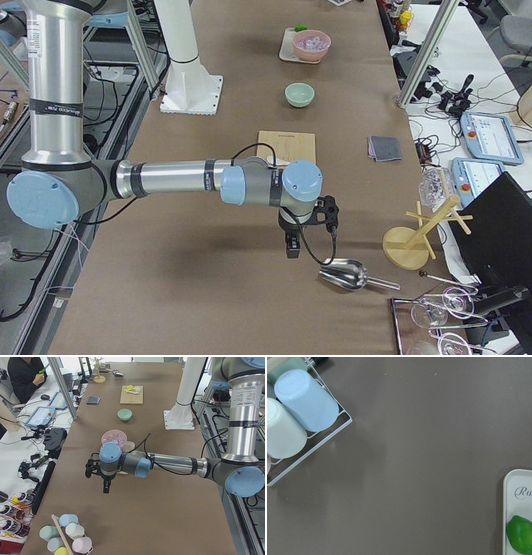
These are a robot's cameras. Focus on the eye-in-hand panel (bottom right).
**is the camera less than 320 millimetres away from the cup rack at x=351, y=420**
no

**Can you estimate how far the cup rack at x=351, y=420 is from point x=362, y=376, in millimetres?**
115 millimetres

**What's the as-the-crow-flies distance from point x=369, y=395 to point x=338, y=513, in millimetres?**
265 millimetres

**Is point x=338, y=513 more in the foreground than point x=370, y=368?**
yes

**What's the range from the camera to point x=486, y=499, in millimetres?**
404 millimetres

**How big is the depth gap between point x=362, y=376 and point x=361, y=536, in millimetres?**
64 millimetres

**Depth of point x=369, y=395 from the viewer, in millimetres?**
436 millimetres

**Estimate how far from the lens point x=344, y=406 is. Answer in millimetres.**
425 millimetres

